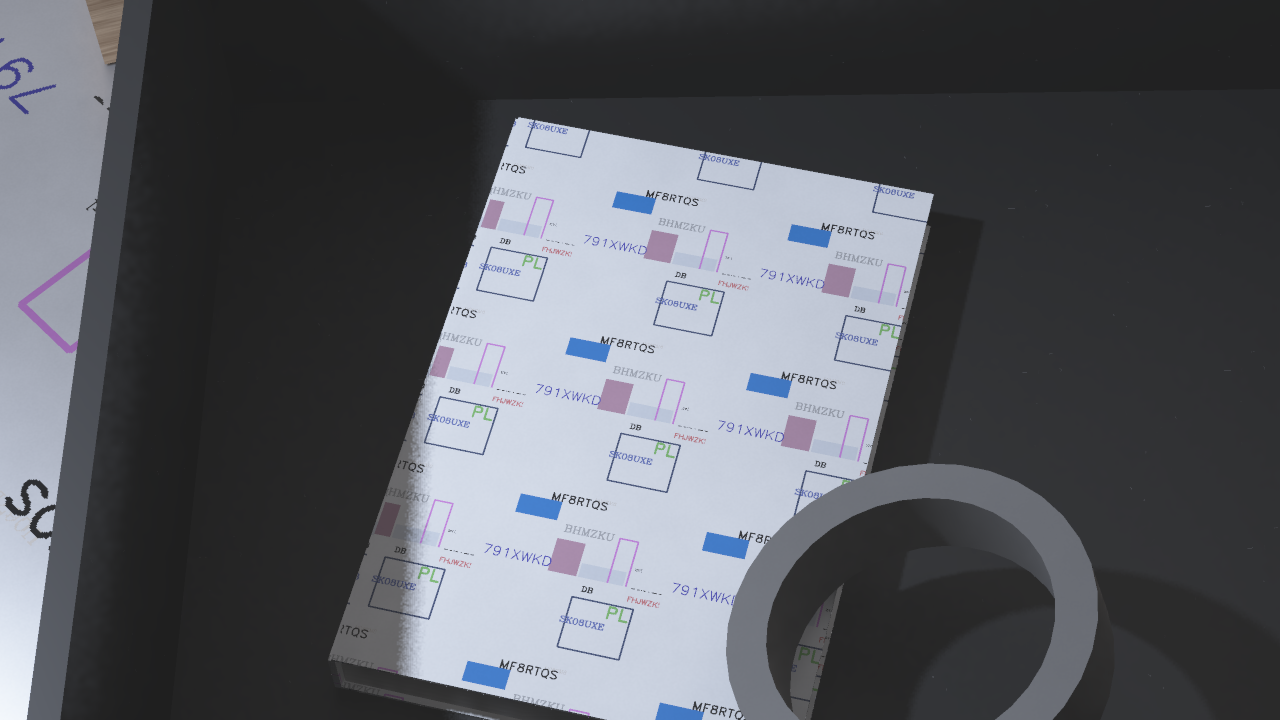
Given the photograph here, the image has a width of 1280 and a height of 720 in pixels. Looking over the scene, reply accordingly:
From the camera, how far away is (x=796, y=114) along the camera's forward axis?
34.93 inches

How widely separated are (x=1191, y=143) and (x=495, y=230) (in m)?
0.217

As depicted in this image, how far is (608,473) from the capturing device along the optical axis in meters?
0.799

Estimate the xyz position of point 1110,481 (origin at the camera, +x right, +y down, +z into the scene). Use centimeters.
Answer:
(13.5, 3.5, 81.3)

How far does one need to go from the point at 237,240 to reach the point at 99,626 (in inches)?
7.91

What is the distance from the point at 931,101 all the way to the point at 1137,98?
0.210 ft

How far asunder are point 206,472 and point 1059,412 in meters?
0.248

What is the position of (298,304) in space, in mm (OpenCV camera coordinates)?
(-103, -17, 854)

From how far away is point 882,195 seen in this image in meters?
0.848

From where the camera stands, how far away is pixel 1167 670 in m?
0.780

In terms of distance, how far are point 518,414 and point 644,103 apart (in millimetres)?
131

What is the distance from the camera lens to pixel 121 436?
722mm

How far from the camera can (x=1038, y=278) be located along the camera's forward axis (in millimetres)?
851

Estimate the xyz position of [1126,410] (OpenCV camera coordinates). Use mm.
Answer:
(141, 15, 825)

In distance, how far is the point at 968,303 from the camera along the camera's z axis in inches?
33.35

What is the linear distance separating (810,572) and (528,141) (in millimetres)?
180

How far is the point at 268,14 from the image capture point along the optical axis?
86.0cm

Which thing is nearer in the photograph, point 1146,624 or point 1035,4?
point 1146,624

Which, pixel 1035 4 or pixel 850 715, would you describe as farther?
pixel 1035 4

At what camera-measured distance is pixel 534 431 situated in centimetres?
80.7
